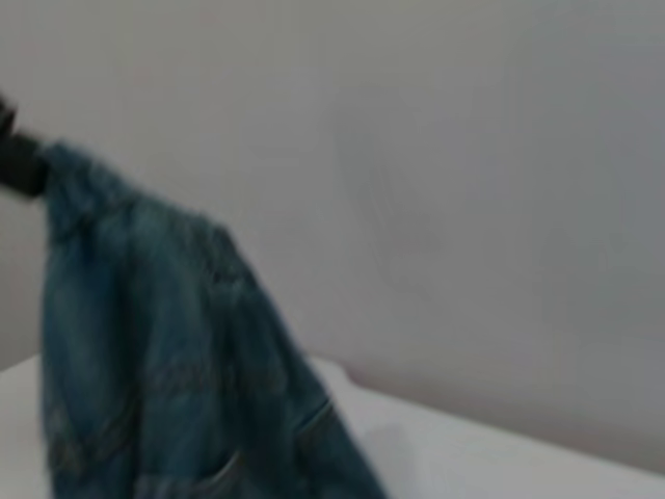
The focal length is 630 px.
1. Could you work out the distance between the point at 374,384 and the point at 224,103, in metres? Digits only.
0.261
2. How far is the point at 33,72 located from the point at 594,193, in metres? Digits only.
0.591
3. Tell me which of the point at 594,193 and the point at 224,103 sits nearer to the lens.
point at 594,193
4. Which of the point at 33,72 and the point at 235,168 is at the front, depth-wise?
point at 235,168
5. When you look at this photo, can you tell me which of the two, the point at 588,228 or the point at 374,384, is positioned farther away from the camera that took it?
point at 374,384
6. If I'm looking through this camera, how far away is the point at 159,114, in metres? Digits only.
0.568
